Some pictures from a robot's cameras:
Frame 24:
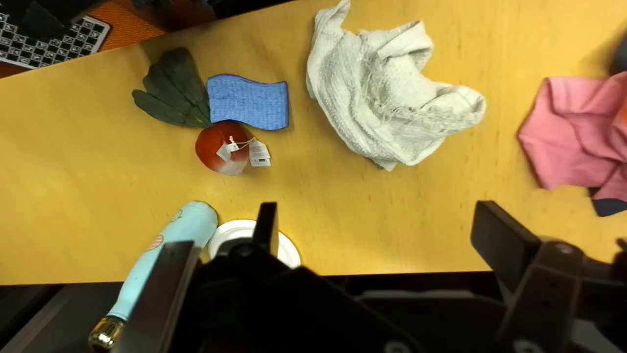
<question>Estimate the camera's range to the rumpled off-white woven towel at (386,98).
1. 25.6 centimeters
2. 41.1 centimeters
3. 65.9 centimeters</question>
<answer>2</answer>
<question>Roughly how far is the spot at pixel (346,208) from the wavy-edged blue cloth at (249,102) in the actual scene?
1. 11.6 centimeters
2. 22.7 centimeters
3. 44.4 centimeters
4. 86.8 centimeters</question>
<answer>2</answer>
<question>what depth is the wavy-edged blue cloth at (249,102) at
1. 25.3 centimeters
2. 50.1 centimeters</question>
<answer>2</answer>
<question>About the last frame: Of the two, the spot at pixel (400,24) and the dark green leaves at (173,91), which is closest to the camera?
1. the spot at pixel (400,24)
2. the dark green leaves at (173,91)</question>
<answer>1</answer>
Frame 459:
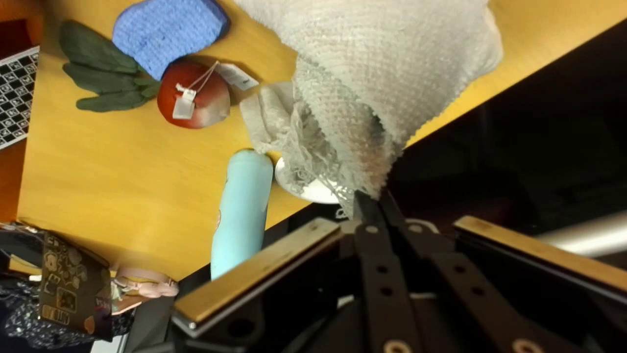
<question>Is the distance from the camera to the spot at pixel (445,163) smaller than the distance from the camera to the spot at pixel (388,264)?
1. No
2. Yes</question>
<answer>1</answer>
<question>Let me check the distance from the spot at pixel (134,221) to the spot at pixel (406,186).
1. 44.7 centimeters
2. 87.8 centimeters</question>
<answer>2</answer>
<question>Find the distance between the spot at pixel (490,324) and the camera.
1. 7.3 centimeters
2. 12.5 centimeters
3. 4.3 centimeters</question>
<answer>1</answer>
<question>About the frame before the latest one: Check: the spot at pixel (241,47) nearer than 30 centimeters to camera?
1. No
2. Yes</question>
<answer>1</answer>
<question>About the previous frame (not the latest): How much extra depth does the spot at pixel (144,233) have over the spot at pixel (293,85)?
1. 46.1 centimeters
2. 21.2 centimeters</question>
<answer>2</answer>
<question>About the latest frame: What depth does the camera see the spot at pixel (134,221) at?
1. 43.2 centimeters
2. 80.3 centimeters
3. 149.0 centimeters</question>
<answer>2</answer>
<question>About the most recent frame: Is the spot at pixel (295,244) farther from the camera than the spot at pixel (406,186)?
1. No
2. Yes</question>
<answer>1</answer>
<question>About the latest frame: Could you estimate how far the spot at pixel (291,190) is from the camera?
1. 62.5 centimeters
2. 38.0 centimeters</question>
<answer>1</answer>
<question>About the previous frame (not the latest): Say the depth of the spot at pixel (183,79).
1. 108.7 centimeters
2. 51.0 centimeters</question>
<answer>2</answer>
